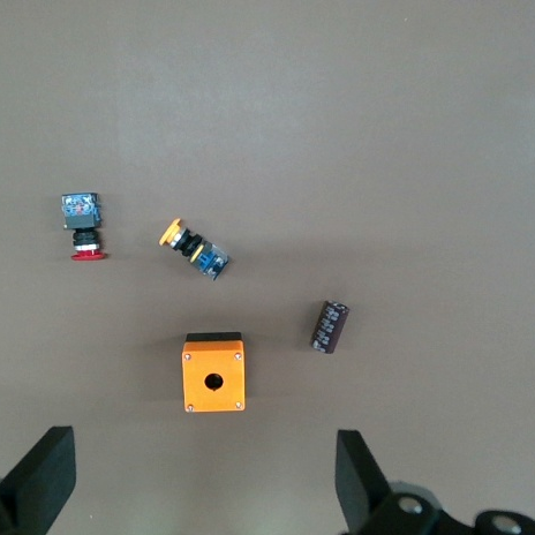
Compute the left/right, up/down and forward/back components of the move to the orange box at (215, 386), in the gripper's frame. 15 millimeters to the left, then 113 millimeters down, then 363 millimeters forward
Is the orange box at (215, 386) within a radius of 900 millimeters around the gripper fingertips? Yes
